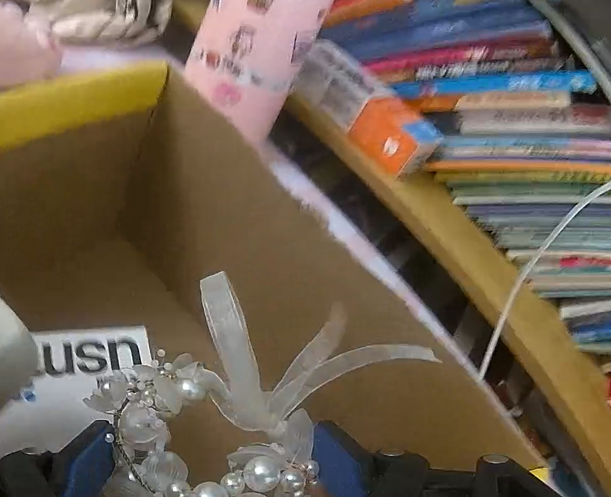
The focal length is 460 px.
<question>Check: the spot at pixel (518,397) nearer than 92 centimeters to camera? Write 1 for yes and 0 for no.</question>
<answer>1</answer>
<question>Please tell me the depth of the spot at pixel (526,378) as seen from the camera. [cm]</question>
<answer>Approximately 46.1 centimeters.</answer>
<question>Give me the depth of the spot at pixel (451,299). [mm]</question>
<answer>Approximately 510 millimeters.</answer>
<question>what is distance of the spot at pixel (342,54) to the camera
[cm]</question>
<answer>Approximately 42.8 centimeters.</answer>
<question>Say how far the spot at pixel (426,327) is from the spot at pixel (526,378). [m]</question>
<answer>Approximately 0.370 meters.</answer>
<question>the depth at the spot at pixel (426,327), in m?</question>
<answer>Approximately 0.168 meters.</answer>
